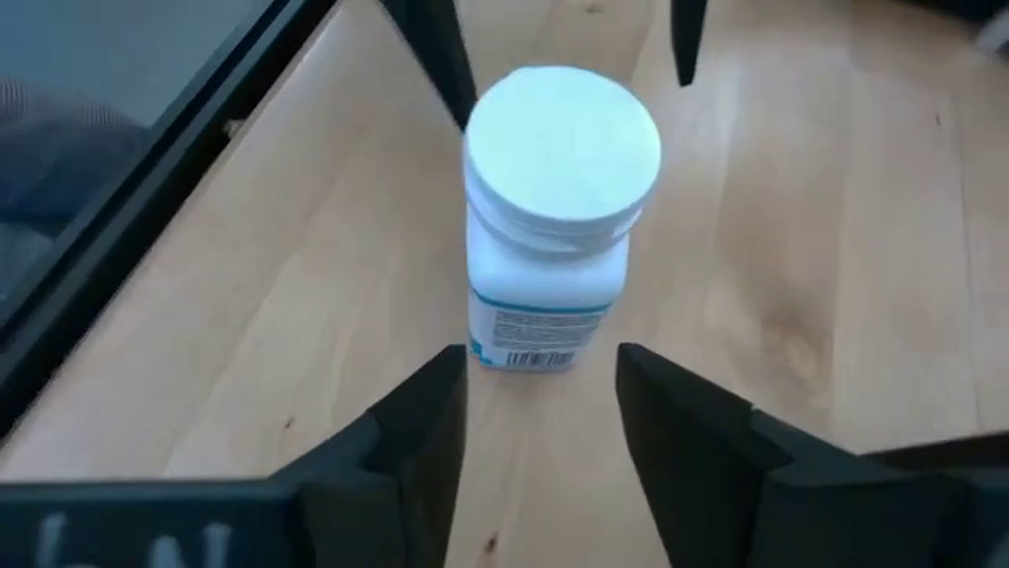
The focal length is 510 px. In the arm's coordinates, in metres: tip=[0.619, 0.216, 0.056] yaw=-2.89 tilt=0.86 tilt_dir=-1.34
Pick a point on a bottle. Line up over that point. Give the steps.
Bottle: at (551, 237)
Spot straight below the gripper: (531, 429)
Error right in the image ≈ -0.002 m
Error up in the image ≈ 0.016 m
Image right, in the arm's axes = (cos(yaw), sin(yaw)) = (cos(-2.89), sin(-2.89)) = (-0.969, -0.249)
Image up, in the arm's axes = (-sin(yaw), cos(yaw)) = (0.249, -0.969)
Move = error right × image right + error up × image up = -0.002 × (-0.969, -0.249) + 0.016 × (0.249, -0.969) = (0.006, -0.015) m
Goal = tip + move = (0.619, 0.216) + (0.006, -0.015) = (0.625, 0.201) m
Length of the move = √(0.006² + (-0.015)²) = 0.016 m
Lined up already (within 0.02 m)? 0.016 < 0.02, so yes
